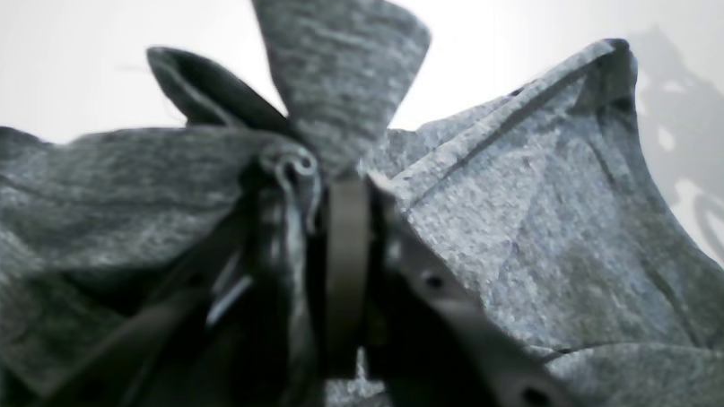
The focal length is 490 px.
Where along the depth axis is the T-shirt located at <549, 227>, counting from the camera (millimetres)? 268 mm
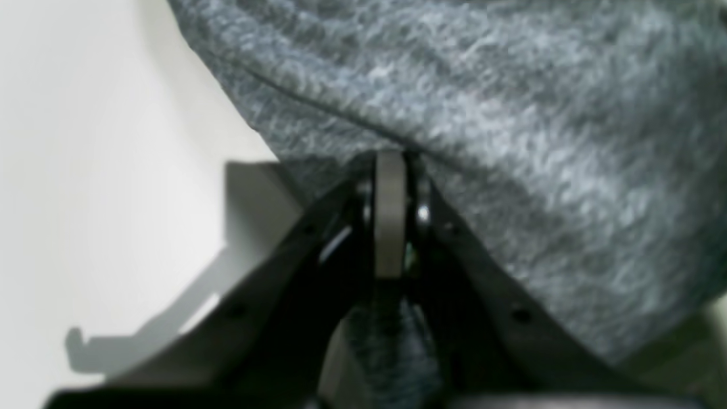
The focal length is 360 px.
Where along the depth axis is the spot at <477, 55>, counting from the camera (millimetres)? 127 mm
